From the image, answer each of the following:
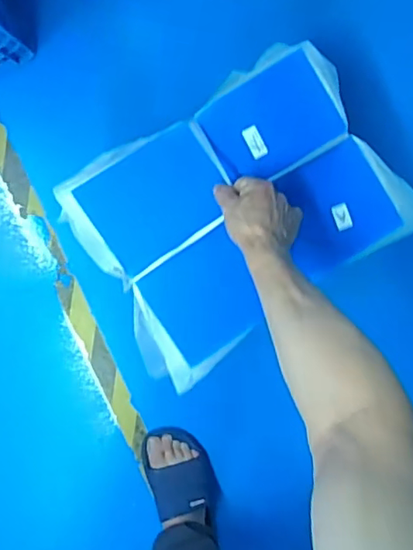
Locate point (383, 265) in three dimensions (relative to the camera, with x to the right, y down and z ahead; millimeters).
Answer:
(486, -27, 1457)

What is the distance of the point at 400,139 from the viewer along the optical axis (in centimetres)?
118.1

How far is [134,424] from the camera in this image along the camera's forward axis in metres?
1.047

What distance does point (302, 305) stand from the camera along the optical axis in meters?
0.465

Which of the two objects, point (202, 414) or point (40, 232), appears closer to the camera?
point (40, 232)

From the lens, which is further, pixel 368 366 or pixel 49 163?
pixel 49 163

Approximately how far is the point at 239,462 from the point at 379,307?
0.681 m

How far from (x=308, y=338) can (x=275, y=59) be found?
0.402m

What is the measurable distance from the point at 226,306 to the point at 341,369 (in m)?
0.310

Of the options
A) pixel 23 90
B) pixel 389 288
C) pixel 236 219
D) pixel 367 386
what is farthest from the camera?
pixel 389 288

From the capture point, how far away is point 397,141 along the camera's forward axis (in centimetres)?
118.5

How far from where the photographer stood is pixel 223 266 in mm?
690

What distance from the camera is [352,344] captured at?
406mm

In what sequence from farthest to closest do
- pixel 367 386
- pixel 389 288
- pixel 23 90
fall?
pixel 389 288, pixel 23 90, pixel 367 386

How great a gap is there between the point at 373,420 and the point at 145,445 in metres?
0.764

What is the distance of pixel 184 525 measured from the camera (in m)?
0.993

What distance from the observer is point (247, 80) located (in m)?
0.668

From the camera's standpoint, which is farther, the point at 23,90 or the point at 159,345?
the point at 23,90

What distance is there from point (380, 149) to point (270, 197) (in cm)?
76.8

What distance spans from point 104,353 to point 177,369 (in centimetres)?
34.0

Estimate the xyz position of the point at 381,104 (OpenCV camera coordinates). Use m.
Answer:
(0.404, -0.392, 1.190)

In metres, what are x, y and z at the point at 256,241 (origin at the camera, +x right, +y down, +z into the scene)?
(0.052, -0.035, 0.558)

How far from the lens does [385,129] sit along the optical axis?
119.9 centimetres
